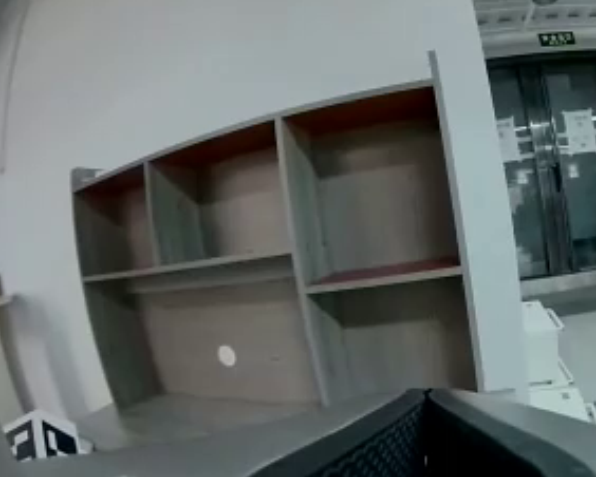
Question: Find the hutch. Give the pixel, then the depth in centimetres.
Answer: (277,252), 52.8 cm

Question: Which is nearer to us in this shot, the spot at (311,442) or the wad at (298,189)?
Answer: This photo doesn't show any wad.

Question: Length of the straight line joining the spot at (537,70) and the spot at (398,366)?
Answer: 358.0 cm

